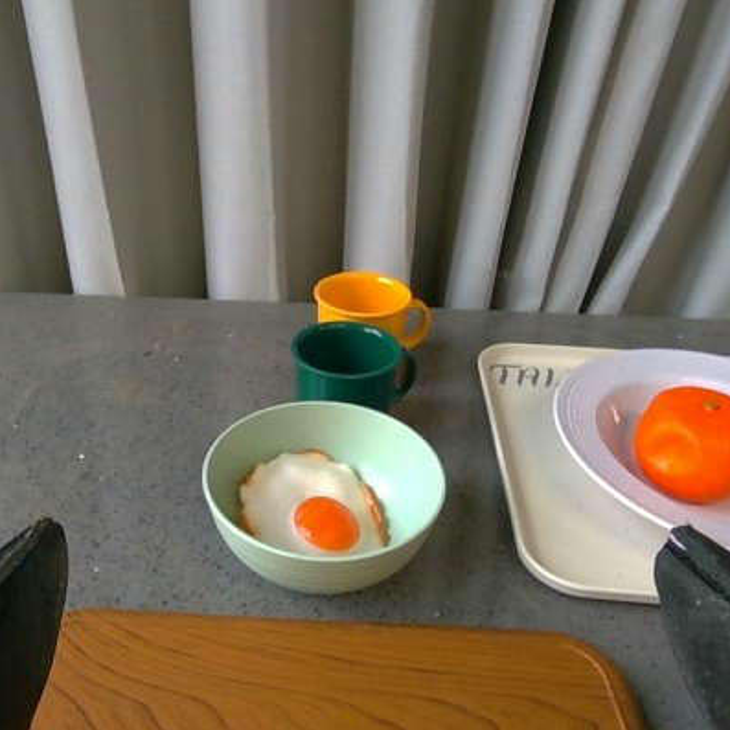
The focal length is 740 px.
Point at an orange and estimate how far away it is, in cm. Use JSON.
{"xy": [697, 436], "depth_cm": 42.3}
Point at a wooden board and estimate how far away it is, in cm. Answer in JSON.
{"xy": [173, 716], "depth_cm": 31.4}
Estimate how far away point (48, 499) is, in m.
0.45
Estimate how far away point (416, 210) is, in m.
0.65
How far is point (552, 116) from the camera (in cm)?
57.3
